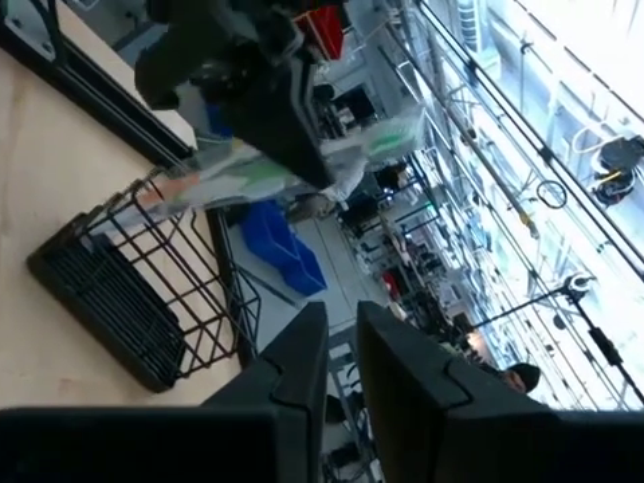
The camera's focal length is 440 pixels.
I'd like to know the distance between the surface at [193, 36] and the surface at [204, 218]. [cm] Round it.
About 46 cm
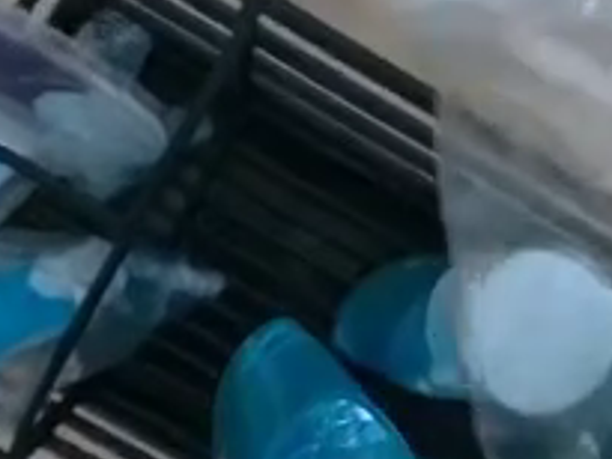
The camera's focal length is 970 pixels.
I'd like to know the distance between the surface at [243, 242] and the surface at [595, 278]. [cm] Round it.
About 10 cm
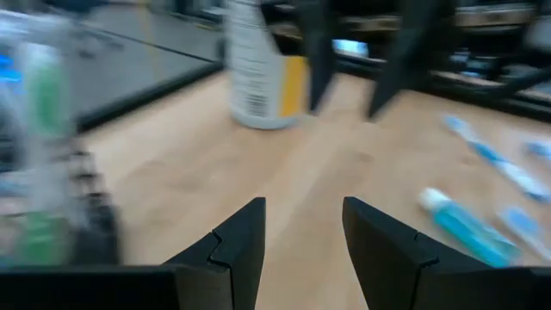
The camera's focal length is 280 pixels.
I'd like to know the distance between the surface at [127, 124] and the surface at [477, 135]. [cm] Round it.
About 53 cm
